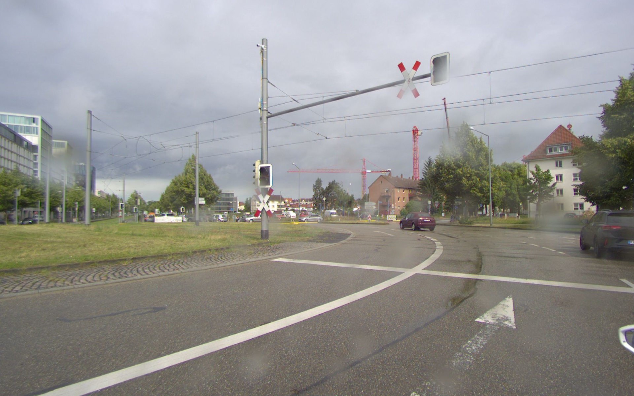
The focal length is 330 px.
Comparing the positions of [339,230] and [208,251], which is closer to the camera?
[208,251]

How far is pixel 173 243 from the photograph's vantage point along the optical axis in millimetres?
10969

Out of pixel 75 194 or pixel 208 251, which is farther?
pixel 75 194

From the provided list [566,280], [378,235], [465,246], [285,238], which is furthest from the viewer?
[378,235]

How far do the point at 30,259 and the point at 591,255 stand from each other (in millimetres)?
15405

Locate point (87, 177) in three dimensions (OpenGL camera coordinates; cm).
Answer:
(-1730, 166, -2425)

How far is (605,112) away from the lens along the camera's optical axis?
21.7 m

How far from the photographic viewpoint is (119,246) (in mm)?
10358

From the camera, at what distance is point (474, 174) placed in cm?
3853

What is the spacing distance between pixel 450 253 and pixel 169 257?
28.6 feet

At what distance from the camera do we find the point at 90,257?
8.11 metres

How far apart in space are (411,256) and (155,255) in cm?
751

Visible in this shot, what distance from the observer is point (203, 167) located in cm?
7465

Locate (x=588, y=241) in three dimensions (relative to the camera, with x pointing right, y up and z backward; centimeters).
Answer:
(840, -124, -1016)

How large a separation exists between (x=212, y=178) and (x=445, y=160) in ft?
182

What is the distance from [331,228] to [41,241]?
46.4 ft

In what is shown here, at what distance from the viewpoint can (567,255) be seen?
10369 millimetres

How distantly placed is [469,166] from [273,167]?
1205 inches

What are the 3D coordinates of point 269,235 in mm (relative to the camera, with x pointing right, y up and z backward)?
(-2467, -1665, -16069)

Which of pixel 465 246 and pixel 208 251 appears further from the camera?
pixel 465 246

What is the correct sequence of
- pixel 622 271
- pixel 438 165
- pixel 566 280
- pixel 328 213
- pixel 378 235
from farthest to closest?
pixel 328 213 > pixel 438 165 > pixel 378 235 > pixel 622 271 > pixel 566 280

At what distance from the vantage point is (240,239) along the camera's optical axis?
42.0ft

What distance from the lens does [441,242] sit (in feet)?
47.2
